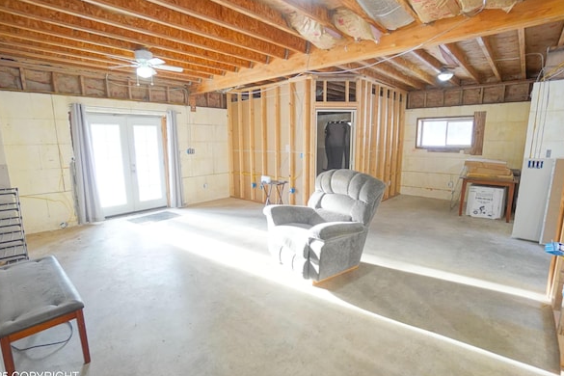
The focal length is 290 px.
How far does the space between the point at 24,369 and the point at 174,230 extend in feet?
9.71

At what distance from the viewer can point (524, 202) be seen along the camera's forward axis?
4327mm

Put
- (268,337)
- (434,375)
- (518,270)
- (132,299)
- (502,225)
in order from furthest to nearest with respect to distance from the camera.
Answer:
(502,225) > (518,270) > (132,299) > (268,337) > (434,375)

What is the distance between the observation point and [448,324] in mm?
2391

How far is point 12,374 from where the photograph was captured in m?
1.62

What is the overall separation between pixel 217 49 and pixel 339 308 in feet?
11.7

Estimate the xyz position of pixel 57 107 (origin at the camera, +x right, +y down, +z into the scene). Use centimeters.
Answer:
(-383, -137, 489)

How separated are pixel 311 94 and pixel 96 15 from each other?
11.8 feet

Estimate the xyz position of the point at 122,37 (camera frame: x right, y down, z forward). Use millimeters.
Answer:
(-1908, -1807, 3448)

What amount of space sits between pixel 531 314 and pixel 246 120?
608 centimetres

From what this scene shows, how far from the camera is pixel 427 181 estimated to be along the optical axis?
7.38 m

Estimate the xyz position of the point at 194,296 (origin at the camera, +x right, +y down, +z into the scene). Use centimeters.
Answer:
(-87, 107, 282)

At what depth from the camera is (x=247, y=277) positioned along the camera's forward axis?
3.21 metres

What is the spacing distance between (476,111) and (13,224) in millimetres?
8866

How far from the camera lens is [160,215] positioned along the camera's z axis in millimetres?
5902

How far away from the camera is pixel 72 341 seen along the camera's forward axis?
7.29ft

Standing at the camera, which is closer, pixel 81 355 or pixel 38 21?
pixel 81 355

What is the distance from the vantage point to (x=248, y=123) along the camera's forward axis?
695cm

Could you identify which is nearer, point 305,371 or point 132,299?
point 305,371

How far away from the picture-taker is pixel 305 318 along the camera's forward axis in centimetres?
247

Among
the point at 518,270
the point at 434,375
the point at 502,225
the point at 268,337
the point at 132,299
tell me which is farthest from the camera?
the point at 502,225

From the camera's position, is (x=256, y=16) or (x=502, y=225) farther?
(x=502, y=225)

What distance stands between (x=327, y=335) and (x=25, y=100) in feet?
18.5
